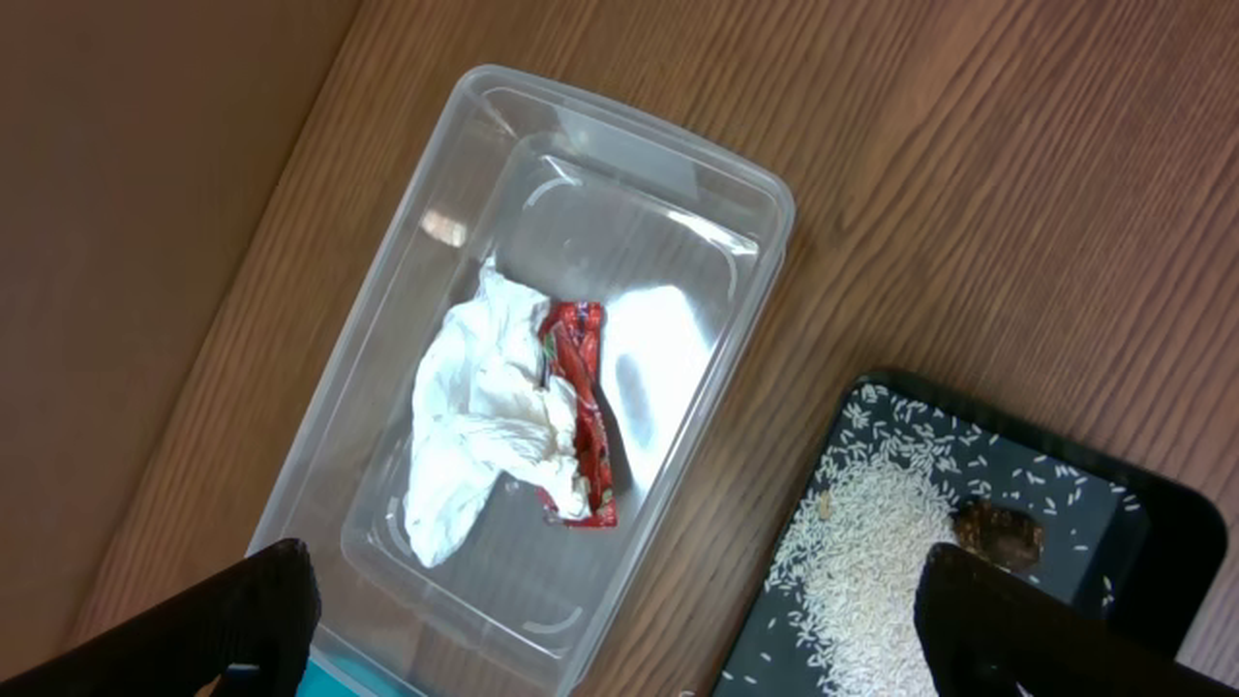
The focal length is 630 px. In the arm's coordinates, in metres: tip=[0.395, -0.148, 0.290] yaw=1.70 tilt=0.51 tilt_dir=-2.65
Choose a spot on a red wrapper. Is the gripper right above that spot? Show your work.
Red wrapper: pixel (570, 332)
Spot straight below the gripper: (710, 425)
Offset right in the image ≈ -0.084 m
Offset up in the image ≈ 0.056 m
Image right, in the arm's axes = (cos(yaw), sin(yaw)) = (cos(1.70), sin(1.70)) = (-0.129, 0.992)
Image up, in the arm's axes = (-sin(yaw), cos(yaw)) = (-0.992, -0.129)
Move = offset right × image right + offset up × image up = -0.084 × (-0.129, 0.992) + 0.056 × (-0.992, -0.129) = (-0.045, -0.091) m
New position = tip + move = (0.395, -0.148) + (-0.045, -0.091) = (0.350, -0.239) m
Length of the move = √((-0.045)² + (-0.091)²) = 0.102 m
Lined up (within 0.02 m)? 0.102 ≥ 0.02, so no
